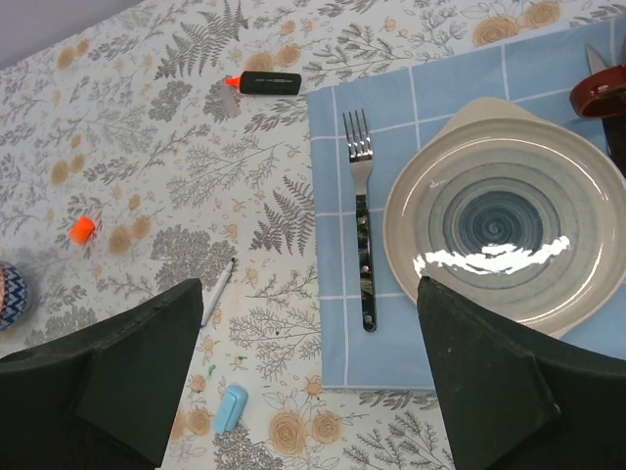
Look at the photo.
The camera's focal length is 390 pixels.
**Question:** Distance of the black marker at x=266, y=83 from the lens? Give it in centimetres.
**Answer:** about 43.9cm

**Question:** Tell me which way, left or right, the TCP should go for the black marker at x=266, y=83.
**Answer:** left

